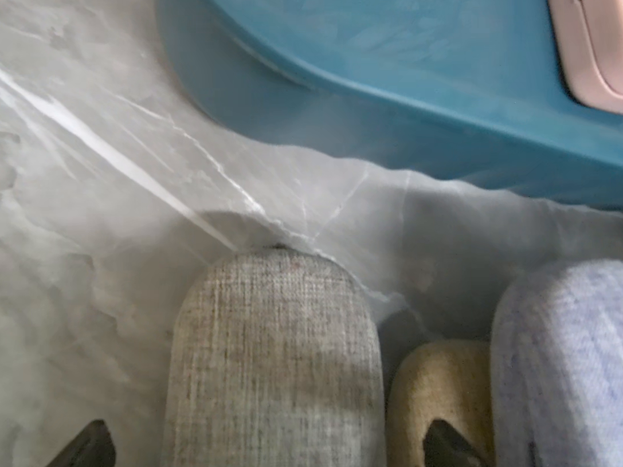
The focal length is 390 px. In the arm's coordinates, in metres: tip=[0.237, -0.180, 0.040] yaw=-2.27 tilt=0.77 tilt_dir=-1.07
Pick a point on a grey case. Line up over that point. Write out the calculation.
Grey case: pixel (272, 362)
Going straight down, the gripper lands at: (266, 444)
Error right in the picture ~ -0.001 m
Error up in the picture ~ 0.018 m
Picture right, in the arm's axes = (cos(yaw), sin(yaw)) = (cos(-2.27), sin(-2.27)) = (-0.644, -0.765)
Picture up, in the arm's axes = (-sin(yaw), cos(yaw)) = (0.765, -0.644)
Move = error right * picture right + error up * picture up = -0.001 * (-0.644, -0.765) + 0.018 * (0.765, -0.644) = (0.014, -0.011) m
Target = tip + move = (0.237, -0.180) + (0.014, -0.011) = (0.251, -0.191) m
Length of the move = sqrt(0.014**2 + (-0.011)**2) = 0.018 m
Lined up to begin with (within 0.02 m)? 0.018 < 0.02, so yes
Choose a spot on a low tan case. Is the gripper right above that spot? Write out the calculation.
Low tan case: pixel (434, 381)
Going straight down, the gripper lands at: (266, 444)
Error right in the picture ~ 0.056 m
Error up in the picture ~ 0.011 m
Picture right, in the arm's axes = (cos(yaw), sin(yaw)) = (cos(-2.27), sin(-2.27)) = (-0.644, -0.765)
Picture up, in the arm's axes = (-sin(yaw), cos(yaw)) = (0.765, -0.644)
Move = error right * picture right + error up * picture up = 0.056 * (-0.644, -0.765) + 0.011 * (0.765, -0.644) = (-0.028, -0.050) m
Target = tip + move = (0.237, -0.180) + (-0.028, -0.050) = (0.209, -0.230) m
Length of the move = sqrt((-0.028)**2 + (-0.050)**2) = 0.057 m
Lined up (within 0.02 m)? 0.057 >= 0.02, so no
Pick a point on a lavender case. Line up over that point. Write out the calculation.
Lavender case: pixel (600, 393)
Going straight down, the gripper lands at: (266, 444)
Error right in the picture ~ 0.066 m
Error up in the picture ~ 0.012 m
Picture right, in the arm's axes = (cos(yaw), sin(yaw)) = (cos(-2.27), sin(-2.27)) = (-0.644, -0.765)
Picture up, in the arm's axes = (-sin(yaw), cos(yaw)) = (0.765, -0.644)
Move = error right * picture right + error up * picture up = 0.066 * (-0.644, -0.765) + 0.012 * (0.765, -0.644) = (-0.033, -0.058) m
Target = tip + move = (0.237, -0.180) + (-0.033, -0.058) = (0.204, -0.238) m
Length of the move = sqrt((-0.033)**2 + (-0.058)**2) = 0.067 m
Lined up to begin with (within 0.02 m)? 0.067 >= 0.02, so no
